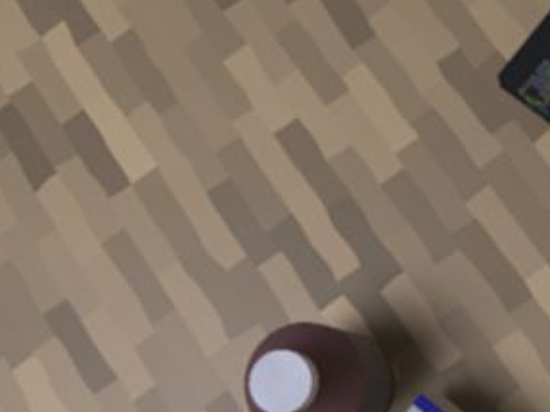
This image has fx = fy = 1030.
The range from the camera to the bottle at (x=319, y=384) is 0.50 m.
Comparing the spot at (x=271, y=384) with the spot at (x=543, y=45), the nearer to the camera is the spot at (x=271, y=384).
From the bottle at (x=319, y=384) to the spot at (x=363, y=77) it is 0.22 m.
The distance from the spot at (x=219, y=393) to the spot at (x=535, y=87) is 0.26 m.
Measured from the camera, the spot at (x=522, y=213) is 0.60 m away.
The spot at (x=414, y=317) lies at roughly 0.61 m from the camera.
